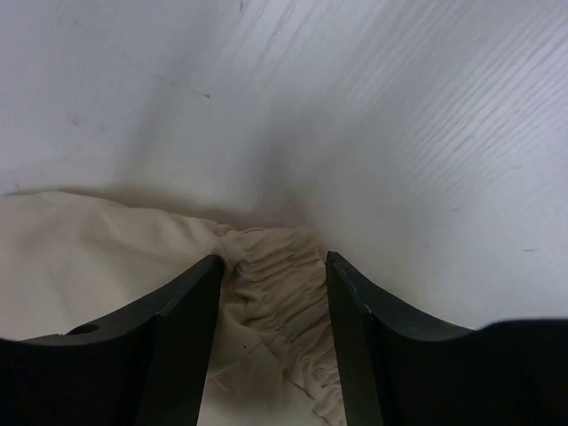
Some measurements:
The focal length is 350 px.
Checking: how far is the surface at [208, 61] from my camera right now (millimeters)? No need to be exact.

140

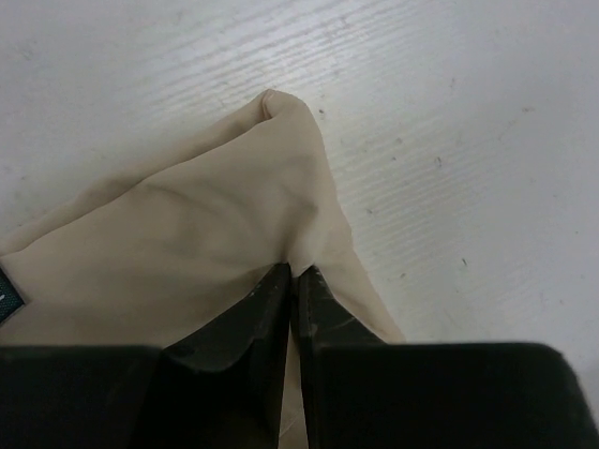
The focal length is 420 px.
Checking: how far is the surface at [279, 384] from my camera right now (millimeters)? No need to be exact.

116

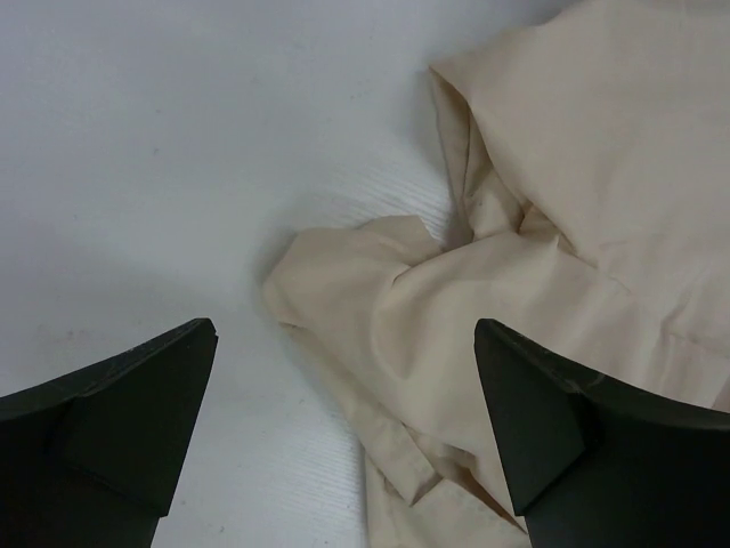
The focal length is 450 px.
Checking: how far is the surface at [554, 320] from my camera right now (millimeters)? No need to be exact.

270

